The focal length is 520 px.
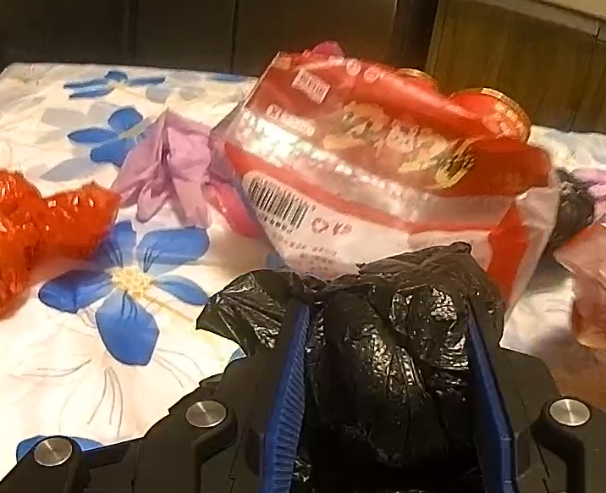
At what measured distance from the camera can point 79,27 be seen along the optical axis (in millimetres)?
1192

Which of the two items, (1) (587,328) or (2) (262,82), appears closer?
(1) (587,328)

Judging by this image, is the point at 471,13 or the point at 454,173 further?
the point at 471,13

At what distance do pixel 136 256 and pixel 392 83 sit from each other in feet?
0.520

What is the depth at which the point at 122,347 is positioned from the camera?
0.702 feet

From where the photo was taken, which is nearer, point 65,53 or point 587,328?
point 587,328

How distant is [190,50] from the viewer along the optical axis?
1.127 meters

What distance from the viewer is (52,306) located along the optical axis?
0.227 m

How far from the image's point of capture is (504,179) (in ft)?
0.673

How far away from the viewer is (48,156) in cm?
33.9

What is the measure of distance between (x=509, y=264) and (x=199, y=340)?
13.4cm

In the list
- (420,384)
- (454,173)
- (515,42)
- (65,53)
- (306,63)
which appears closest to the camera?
(420,384)

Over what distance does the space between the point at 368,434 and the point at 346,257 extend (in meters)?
0.124

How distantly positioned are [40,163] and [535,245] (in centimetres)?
31.4

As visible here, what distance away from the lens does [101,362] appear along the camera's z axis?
0.205m

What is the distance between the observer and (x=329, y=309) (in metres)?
0.115

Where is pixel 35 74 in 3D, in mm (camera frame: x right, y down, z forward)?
(-308, -180, 510)

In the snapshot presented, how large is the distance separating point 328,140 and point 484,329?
0.162 metres

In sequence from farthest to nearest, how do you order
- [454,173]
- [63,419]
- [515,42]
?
[515,42]
[454,173]
[63,419]

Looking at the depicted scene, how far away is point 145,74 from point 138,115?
122 millimetres

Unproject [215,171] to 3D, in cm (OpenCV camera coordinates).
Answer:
(-5.4, -4.4, 31.4)

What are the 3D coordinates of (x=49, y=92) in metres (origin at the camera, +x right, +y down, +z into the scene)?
(-0.245, -0.136, 0.441)

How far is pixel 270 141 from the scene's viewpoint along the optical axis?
9.42 inches
